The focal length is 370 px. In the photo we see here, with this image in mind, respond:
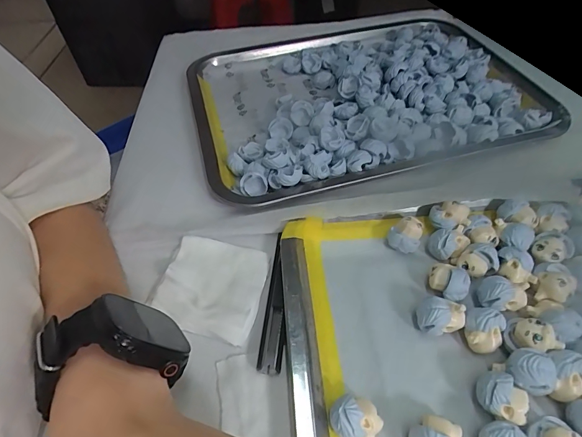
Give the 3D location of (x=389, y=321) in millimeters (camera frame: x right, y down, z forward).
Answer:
(68, 70, 251)

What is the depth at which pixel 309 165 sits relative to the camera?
0.310 metres

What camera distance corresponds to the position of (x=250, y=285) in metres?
0.266

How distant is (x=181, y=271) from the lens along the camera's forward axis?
27.3 cm

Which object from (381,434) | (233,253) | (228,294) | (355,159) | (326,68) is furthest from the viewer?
(326,68)

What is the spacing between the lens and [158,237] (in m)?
0.296

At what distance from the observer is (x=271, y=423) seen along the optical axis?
21.5 cm

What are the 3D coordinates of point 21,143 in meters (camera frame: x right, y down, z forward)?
(-0.162, -0.045, 0.221)

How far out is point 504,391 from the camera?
0.198 meters

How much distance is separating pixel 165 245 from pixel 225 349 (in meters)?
0.101

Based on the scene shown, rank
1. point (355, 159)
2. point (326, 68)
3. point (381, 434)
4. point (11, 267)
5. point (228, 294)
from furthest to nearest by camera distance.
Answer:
point (326, 68) → point (355, 159) → point (228, 294) → point (381, 434) → point (11, 267)

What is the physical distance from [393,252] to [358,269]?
35 mm

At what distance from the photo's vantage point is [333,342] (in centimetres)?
24.4

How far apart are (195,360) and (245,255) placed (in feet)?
0.278

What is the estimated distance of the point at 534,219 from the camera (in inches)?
11.18

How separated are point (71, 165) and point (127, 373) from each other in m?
0.164

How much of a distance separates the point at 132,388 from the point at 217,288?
0.107 metres

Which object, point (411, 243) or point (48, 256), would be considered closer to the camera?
point (48, 256)

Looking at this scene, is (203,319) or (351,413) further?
(203,319)

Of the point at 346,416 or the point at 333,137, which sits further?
the point at 333,137

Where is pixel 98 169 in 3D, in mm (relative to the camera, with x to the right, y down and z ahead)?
(-150, -38, 286)

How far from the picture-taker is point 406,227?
275 millimetres

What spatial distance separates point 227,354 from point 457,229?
19.1 cm
